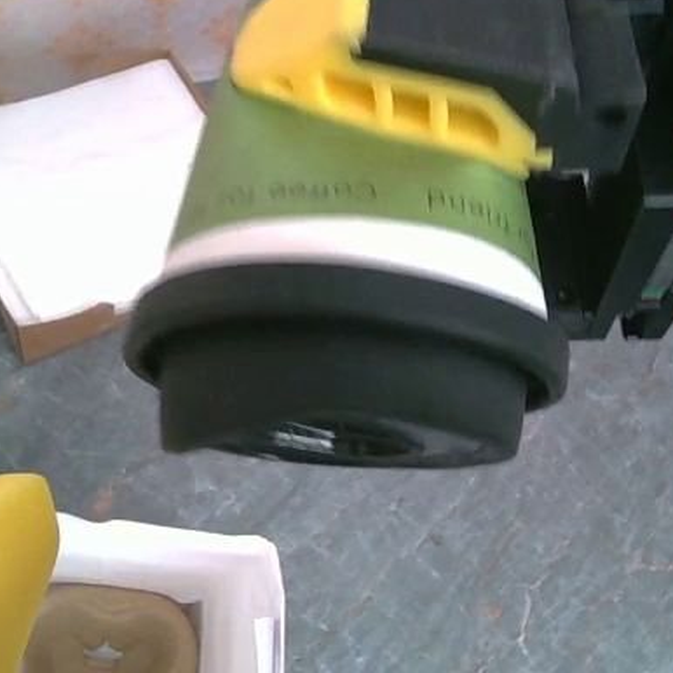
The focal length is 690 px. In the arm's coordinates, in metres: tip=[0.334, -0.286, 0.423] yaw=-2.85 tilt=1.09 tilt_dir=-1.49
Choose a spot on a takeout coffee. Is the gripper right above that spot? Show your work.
Takeout coffee: pixel (358, 237)
Going straight down, the gripper lands: below the picture
Gap right in the picture ≈ -0.007 m
Gap up in the picture ≈ 0.040 m
Picture right, in the arm's axes = (cos(yaw), sin(yaw)) = (cos(-2.85), sin(-2.85)) = (-0.958, -0.287)
Picture up, in the arm's axes = (-sin(yaw), cos(yaw)) = (0.287, -0.958)
Move = gap right × picture right + gap up × picture up = -0.007 × (-0.958, -0.287) + 0.040 × (0.287, -0.958) = (0.018, -0.036) m
New position = tip + move = (0.334, -0.286) + (0.018, -0.036) = (0.352, -0.322) m
Distance to move = √(0.018² + (-0.036)²) = 0.040 m
Lined up (within 0.02 m)? 0.040 ≥ 0.02, so no
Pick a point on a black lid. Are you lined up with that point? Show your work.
Black lid: pixel (347, 358)
Going straight down, the gripper lands: below the picture
Gap right in the picture ≈ -0.006 m
Gap up in the picture ≈ 0.023 m
Picture right, in the arm's axes = (cos(yaw), sin(yaw)) = (cos(-2.85), sin(-2.85)) = (-0.958, -0.287)
Picture up, in the arm's axes = (-sin(yaw), cos(yaw)) = (0.287, -0.958)
Move = gap right × picture right + gap up × picture up = -0.006 × (-0.958, -0.287) + 0.023 × (0.287, -0.958) = (0.012, -0.020) m
New position = tip + move = (0.334, -0.286) + (0.012, -0.020) = (0.346, -0.306) m
Distance to move = √(0.012² + (-0.020)²) = 0.023 m
Lined up (within 0.02 m)? 0.023 ≥ 0.02, so no
